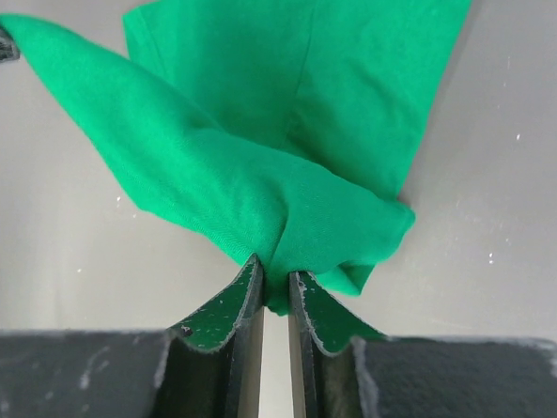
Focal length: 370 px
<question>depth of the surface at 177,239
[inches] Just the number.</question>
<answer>12.8</answer>
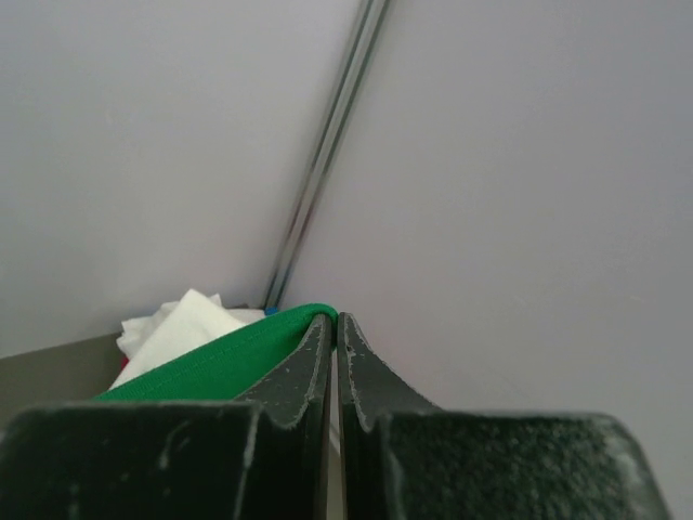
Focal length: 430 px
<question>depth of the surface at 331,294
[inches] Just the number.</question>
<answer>28.9</answer>
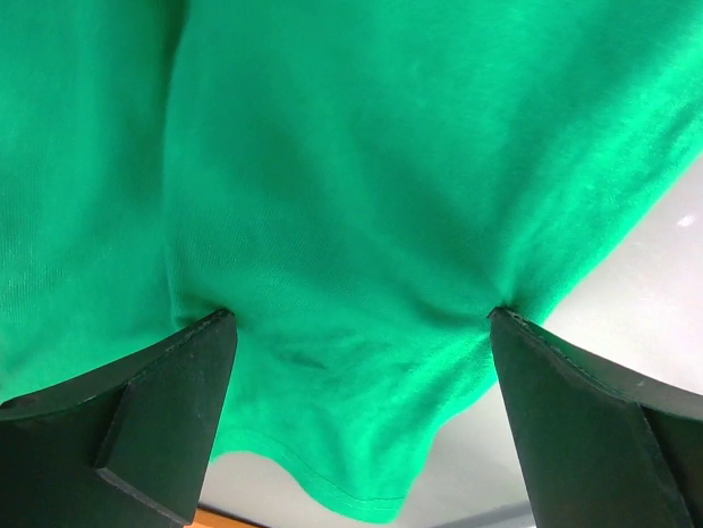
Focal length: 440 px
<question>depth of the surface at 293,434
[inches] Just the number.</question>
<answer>7.5</answer>
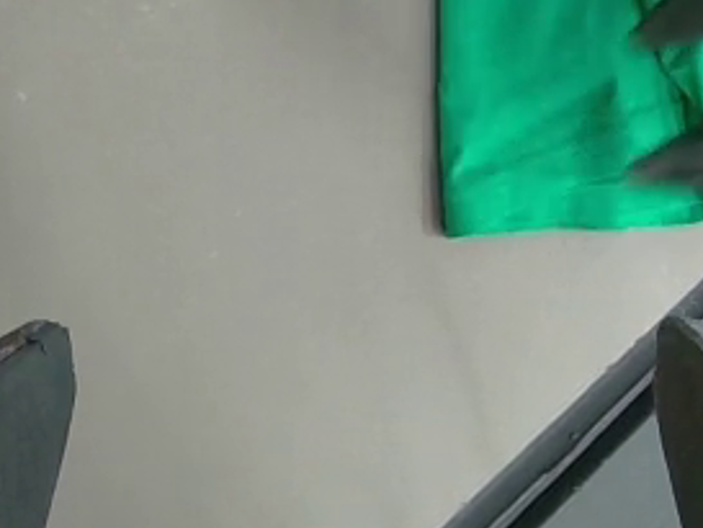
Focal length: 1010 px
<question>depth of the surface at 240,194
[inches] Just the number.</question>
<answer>13.4</answer>
